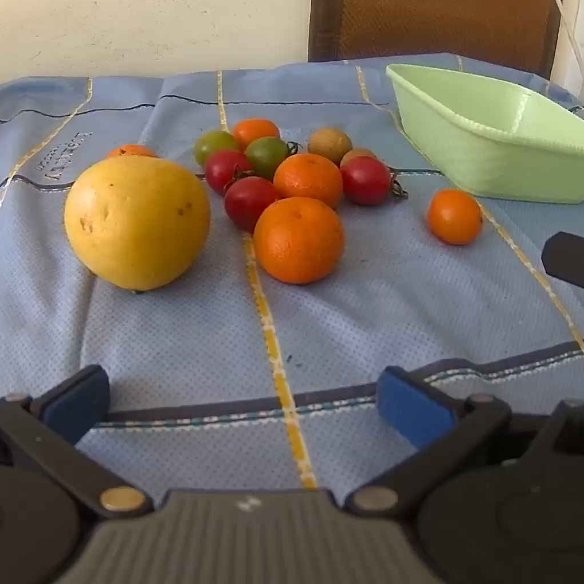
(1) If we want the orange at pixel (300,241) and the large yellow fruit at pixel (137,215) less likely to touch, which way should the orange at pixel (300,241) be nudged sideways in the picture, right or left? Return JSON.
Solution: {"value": "right"}
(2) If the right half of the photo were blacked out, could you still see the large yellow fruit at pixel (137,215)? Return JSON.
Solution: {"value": "yes"}
